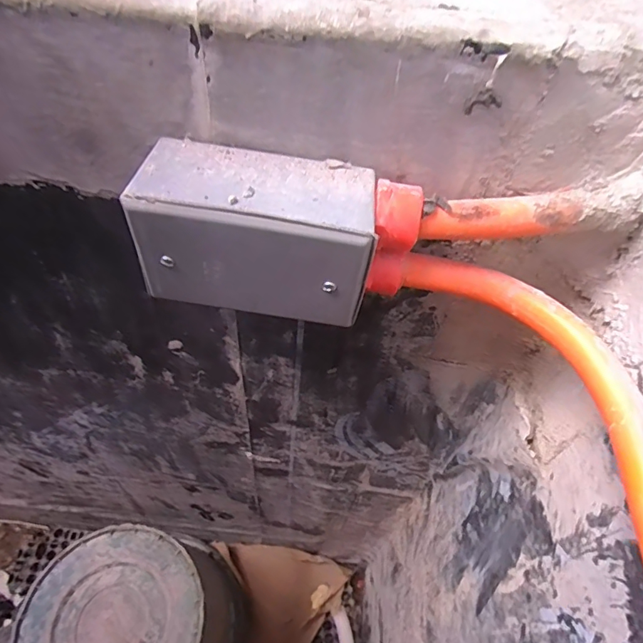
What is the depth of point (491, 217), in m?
0.224
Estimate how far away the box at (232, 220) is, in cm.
24.5
